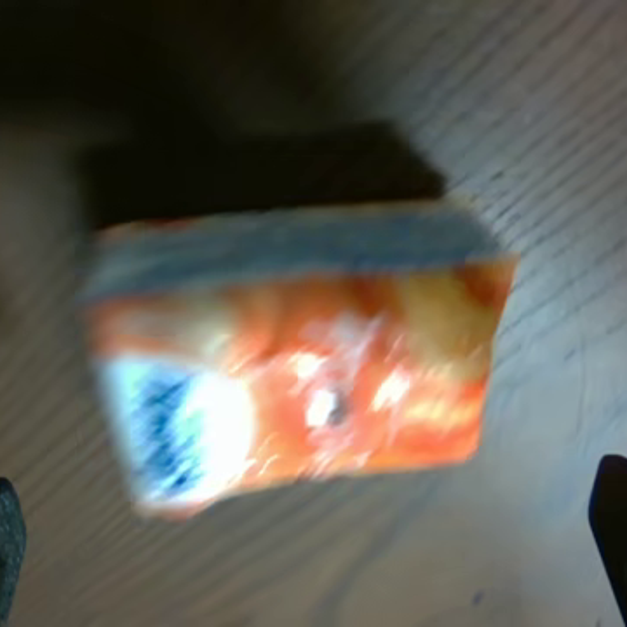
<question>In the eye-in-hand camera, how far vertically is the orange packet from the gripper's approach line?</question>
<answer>up: 0.031 m</answer>
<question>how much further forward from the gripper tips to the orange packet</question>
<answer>0.011 m</answer>
